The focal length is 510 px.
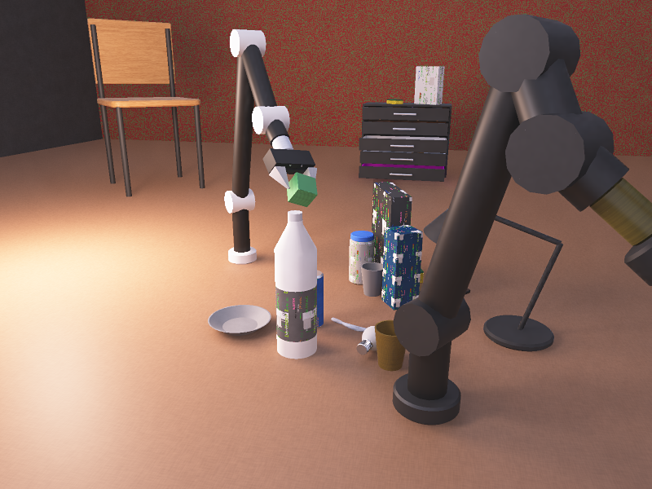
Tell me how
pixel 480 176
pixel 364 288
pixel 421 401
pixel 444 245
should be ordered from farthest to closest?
pixel 364 288 > pixel 421 401 > pixel 444 245 > pixel 480 176

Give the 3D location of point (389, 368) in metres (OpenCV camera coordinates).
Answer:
(0.131, 0.254, 1.037)

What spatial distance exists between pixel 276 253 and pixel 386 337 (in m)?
0.277

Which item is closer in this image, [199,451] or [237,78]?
[199,451]

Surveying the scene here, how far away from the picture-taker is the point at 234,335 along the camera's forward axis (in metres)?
1.175

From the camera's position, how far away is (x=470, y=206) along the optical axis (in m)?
0.740

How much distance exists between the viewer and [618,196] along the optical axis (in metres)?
0.581

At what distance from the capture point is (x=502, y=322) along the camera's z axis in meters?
1.210

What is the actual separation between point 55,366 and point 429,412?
759 millimetres

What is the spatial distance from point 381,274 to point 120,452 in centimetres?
77.6

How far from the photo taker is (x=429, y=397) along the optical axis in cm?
88.6

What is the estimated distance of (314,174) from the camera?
1276 millimetres

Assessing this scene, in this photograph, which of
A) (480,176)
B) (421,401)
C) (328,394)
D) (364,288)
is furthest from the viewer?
(364,288)

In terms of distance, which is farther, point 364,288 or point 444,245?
point 364,288

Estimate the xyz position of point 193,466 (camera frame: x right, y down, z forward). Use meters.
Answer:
(-0.204, 0.342, 0.782)

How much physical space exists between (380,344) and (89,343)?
2.140 ft

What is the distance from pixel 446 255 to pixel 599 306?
2.578 ft

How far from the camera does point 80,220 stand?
6.931ft

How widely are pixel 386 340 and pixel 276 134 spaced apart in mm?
588

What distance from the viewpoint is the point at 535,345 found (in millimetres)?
1110

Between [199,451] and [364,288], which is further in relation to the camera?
[364,288]

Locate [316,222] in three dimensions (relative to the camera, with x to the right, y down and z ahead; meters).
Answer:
(-0.039, -0.089, 2.095)

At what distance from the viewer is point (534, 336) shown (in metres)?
1.146
